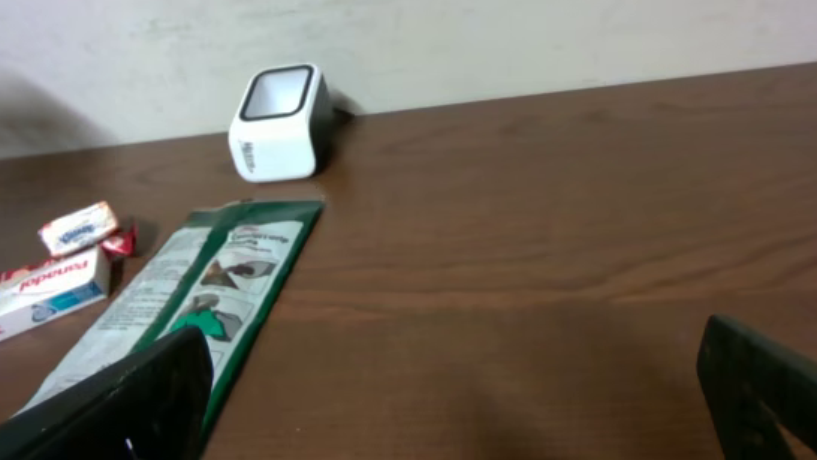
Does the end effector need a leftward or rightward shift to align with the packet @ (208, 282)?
Left.
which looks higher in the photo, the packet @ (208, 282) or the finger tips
The packet @ (208, 282).
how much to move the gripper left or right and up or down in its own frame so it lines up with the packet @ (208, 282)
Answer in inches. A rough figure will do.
Left: 7 inches, then down: 6 inches.
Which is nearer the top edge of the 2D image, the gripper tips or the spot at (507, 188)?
The spot at (507, 188).
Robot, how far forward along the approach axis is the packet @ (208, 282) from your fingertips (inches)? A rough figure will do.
Around 9 inches.
